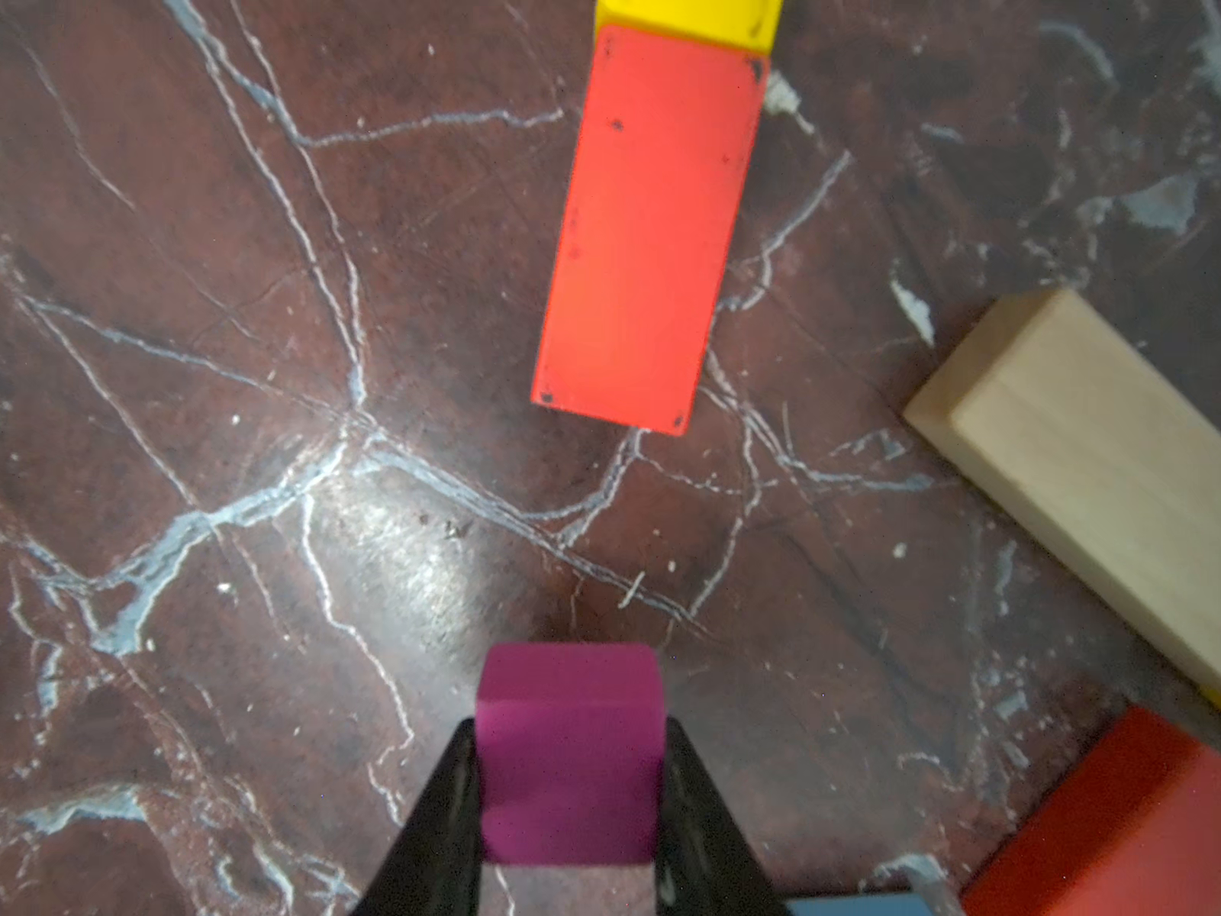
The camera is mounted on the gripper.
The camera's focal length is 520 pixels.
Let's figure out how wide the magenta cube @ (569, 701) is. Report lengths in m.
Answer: 0.029
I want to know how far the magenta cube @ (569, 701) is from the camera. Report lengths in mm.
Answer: 80
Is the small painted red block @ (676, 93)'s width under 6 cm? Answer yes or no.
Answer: yes
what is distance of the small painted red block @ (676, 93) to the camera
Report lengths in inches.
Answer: 3.4
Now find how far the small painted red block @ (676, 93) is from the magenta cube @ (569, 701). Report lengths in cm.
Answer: 9.4
